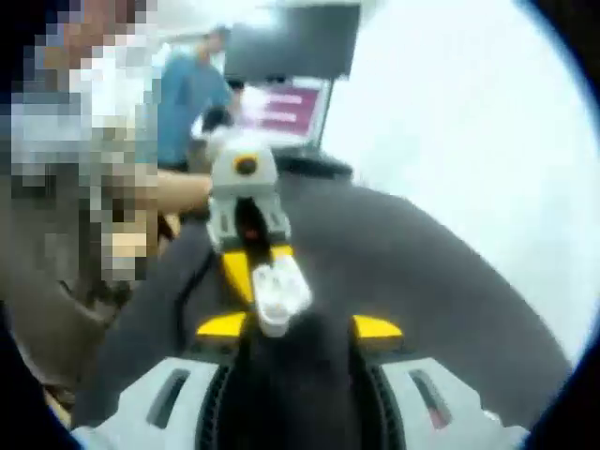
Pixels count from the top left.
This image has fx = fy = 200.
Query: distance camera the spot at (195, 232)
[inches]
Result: 10.0in.
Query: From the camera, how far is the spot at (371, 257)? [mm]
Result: 282mm.
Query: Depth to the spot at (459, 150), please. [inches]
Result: 18.6in.
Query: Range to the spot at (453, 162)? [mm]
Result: 510mm.
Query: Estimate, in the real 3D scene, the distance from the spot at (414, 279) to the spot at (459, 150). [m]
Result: 0.548m.
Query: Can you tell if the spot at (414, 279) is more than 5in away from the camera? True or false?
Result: True.
